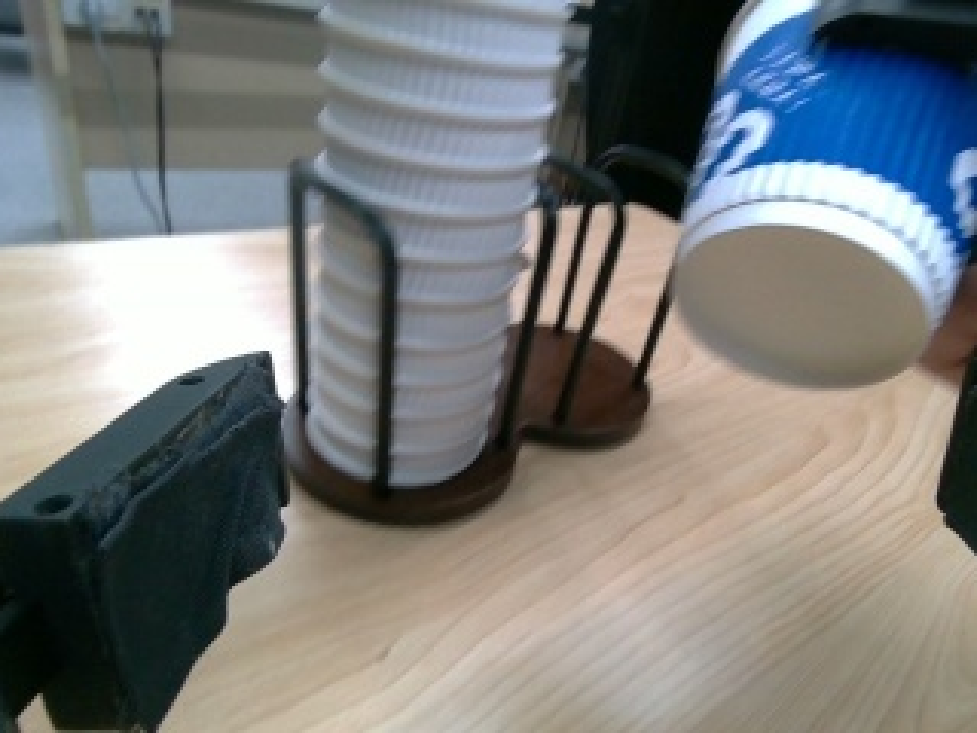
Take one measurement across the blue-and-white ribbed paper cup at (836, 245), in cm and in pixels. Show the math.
Real span ≈ 7.3 cm
Opposite edges: (804, 382), (883, 52)
Apparent span = √((883 - 804)² + (382 - 52)²) = 339 px
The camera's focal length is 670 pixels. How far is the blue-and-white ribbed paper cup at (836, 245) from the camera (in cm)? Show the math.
Depth = focal length × real span / apparent span = 670 × 7.3 / 339 = 14.4 cm
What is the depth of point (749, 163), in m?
0.141
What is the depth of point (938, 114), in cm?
13.6
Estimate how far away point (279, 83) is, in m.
1.438
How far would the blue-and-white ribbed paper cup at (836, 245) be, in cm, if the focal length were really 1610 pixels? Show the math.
Depth = focal length × real span / apparent span = 1610 × 7.3 / 339 = 34.7 cm
